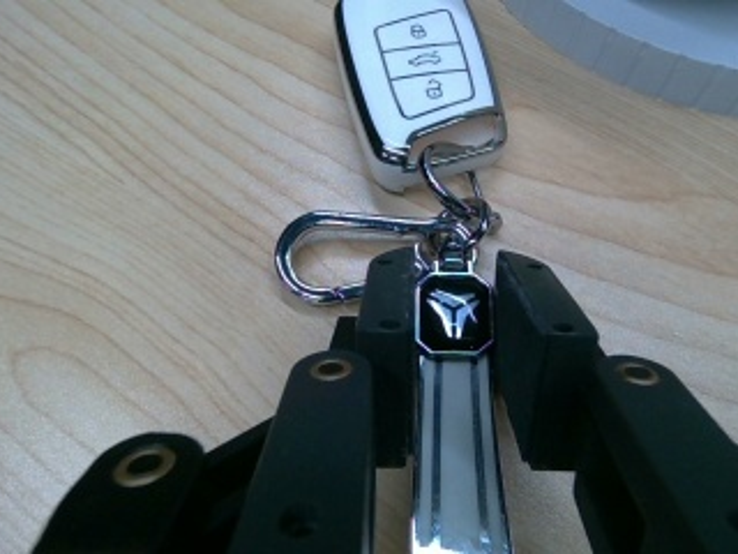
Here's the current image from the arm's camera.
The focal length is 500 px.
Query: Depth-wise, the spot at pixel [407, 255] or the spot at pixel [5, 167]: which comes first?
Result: spot at pixel [407, 255]
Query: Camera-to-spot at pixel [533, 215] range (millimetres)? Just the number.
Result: 124
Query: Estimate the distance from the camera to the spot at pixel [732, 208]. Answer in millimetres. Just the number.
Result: 122
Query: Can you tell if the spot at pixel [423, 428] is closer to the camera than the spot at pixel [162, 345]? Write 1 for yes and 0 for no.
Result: 1
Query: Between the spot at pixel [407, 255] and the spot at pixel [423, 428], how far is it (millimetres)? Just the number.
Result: 33
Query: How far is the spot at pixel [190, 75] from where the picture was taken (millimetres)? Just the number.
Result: 153
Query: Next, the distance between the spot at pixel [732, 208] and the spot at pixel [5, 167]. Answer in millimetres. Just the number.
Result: 190
